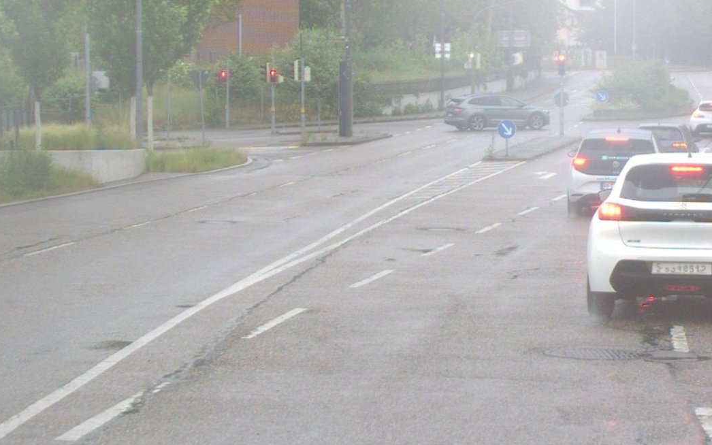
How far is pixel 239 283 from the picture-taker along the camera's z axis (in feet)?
76.1

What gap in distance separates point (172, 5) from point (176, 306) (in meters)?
43.0

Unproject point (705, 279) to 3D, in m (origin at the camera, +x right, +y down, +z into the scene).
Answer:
(2.86, 0.47, 18.98)

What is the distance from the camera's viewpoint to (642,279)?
19.1 m

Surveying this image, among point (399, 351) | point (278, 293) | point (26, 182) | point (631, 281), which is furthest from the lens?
point (26, 182)

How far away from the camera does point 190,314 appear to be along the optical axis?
756 inches

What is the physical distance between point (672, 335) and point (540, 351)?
239cm

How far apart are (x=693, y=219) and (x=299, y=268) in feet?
24.6

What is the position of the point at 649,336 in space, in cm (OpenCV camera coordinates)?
(229, 89, 1821)

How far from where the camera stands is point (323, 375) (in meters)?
15.1

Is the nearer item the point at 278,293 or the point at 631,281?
the point at 631,281

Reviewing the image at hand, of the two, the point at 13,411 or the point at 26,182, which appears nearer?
the point at 13,411

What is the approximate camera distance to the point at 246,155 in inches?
2620

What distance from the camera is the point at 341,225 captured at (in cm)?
3499

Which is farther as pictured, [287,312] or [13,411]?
[287,312]

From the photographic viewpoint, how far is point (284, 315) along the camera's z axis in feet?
63.4

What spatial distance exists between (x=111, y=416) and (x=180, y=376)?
2.17 metres

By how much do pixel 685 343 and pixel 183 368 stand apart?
416cm

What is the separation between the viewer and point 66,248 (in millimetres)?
29025

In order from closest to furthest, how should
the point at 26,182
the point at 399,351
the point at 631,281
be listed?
the point at 399,351 → the point at 631,281 → the point at 26,182

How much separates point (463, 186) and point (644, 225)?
2961 cm

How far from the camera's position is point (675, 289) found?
19.1m

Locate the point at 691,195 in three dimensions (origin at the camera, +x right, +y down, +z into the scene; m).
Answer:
(2.76, -0.22, 19.04)
